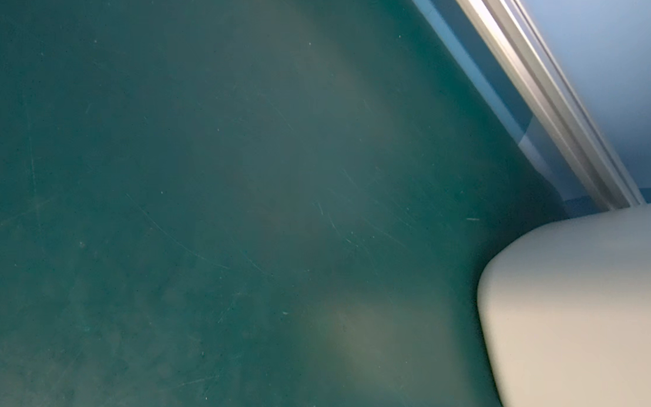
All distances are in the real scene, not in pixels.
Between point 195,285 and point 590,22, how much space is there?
418 mm

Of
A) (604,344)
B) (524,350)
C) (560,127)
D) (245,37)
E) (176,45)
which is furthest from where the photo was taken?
(560,127)

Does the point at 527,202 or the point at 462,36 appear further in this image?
the point at 527,202

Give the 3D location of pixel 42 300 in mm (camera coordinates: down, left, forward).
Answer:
(53, 166, 201)

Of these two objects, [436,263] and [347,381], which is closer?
[347,381]

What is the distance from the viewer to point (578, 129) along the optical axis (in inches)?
18.31

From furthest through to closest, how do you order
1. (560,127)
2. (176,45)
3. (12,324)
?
(560,127) → (176,45) → (12,324)

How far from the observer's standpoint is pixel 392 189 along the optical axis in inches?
16.00

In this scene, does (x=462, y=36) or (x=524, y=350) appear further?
(x=462, y=36)

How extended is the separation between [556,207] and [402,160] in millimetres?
308

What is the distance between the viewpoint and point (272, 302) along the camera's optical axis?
302mm

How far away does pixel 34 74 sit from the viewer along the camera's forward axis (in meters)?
0.219

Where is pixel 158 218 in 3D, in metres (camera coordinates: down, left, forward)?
(0.010, 0.115, 0.254)

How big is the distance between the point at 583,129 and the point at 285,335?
1.204ft

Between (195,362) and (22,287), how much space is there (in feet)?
0.388

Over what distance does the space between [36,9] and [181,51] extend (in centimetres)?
9.2

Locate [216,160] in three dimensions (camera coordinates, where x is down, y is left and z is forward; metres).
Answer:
(-0.029, 0.083, 0.289)

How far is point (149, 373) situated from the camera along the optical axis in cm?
23.4

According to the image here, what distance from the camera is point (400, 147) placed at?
0.423 metres

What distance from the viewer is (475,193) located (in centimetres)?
49.3

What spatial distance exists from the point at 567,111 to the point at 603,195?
0.426 feet

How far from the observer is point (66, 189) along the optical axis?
0.220 meters

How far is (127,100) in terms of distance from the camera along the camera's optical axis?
0.831 ft
